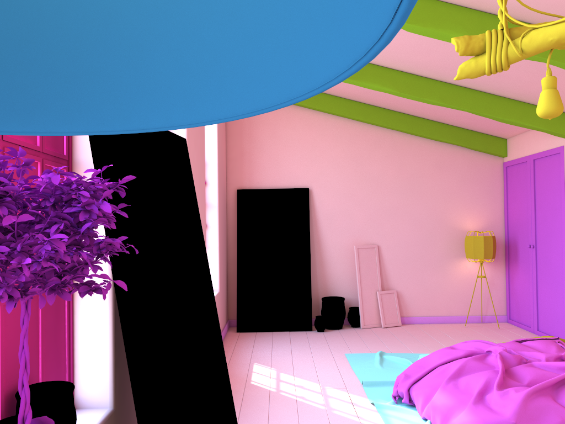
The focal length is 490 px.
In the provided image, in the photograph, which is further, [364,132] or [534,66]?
[364,132]

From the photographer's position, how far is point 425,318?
784cm

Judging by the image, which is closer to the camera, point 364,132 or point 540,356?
point 540,356

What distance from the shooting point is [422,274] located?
7.87 metres

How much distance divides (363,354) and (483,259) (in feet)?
8.67

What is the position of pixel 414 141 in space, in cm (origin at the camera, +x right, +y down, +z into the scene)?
(214, -123, 791)

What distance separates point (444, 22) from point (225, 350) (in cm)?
452

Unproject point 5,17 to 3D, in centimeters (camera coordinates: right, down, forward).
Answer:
(-26, -19, 46)

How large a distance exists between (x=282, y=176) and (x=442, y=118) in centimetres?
265

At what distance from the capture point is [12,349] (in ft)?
6.29

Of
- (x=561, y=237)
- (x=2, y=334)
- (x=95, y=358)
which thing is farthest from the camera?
(x=561, y=237)

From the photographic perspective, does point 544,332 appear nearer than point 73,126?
No

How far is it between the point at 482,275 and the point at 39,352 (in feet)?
22.5

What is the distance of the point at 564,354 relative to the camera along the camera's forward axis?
438cm

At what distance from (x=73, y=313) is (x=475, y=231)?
6633 mm

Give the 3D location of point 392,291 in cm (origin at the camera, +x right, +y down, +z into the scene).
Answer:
(175, 117, 778)

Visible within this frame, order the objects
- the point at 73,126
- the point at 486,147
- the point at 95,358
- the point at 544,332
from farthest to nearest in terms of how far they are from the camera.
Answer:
the point at 486,147, the point at 544,332, the point at 95,358, the point at 73,126

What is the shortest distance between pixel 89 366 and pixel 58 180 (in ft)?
5.88

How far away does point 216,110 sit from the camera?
432 millimetres

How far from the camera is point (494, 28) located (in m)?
4.22

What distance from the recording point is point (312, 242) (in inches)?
310

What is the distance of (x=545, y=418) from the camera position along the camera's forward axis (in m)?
3.30

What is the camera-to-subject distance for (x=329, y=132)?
25.9 ft
